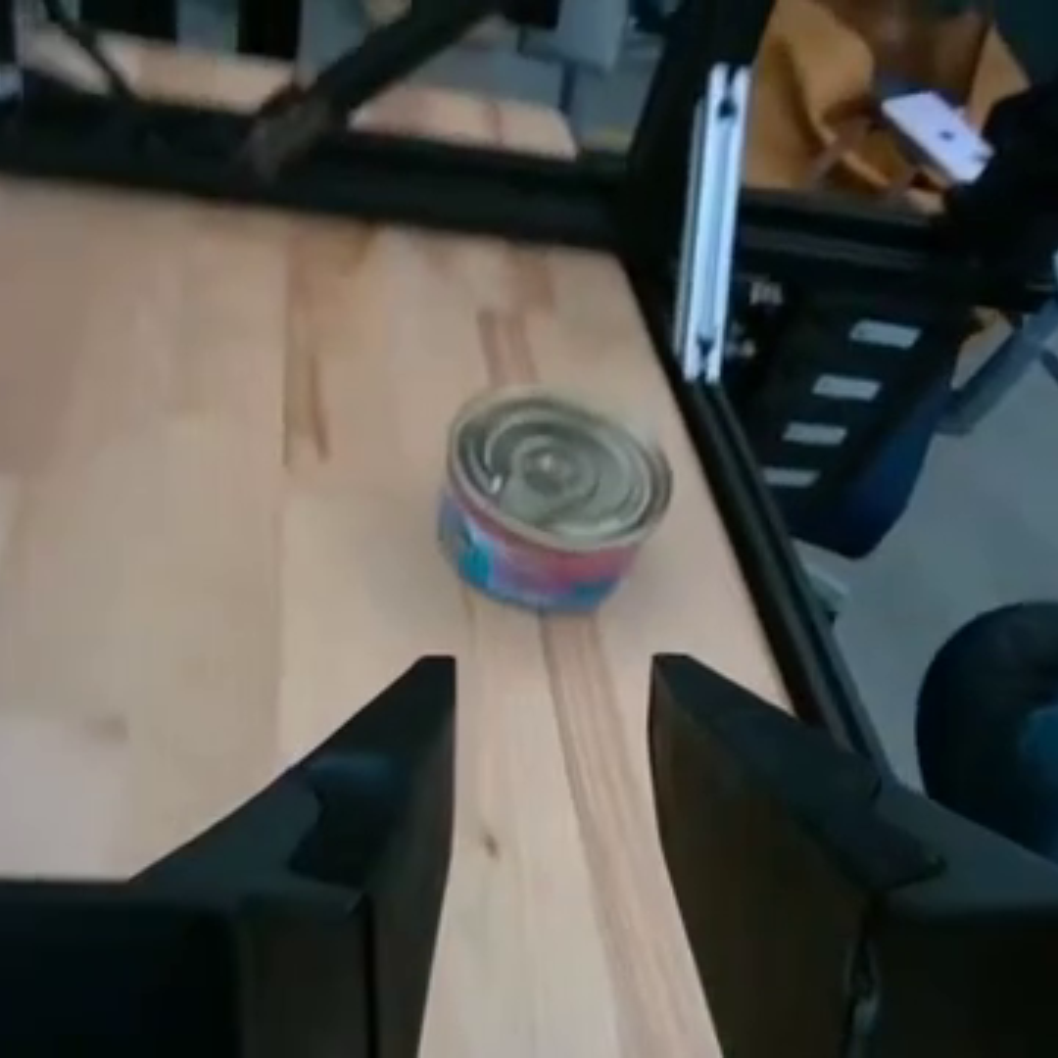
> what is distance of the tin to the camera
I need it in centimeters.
34.4 centimetres.
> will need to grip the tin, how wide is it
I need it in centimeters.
7.4 centimetres.
